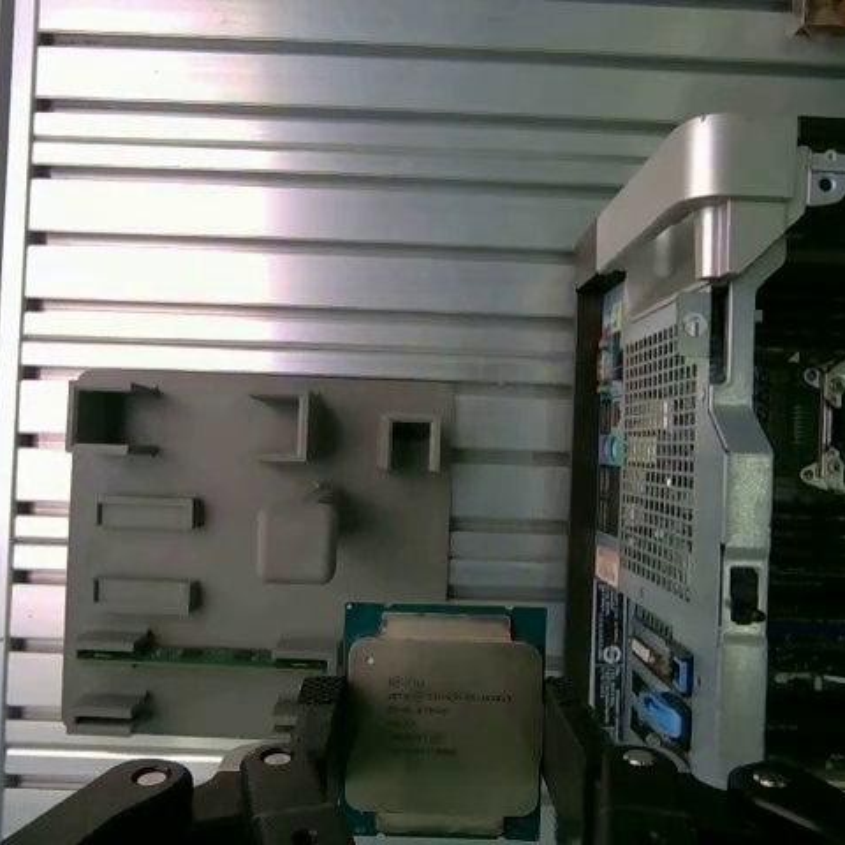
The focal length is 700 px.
The estimated width of the grey plastic holder plate near (166, 511) is 22 centimetres.
The distance between the lens and the grey plastic holder plate near (166, 511) is 39 centimetres.
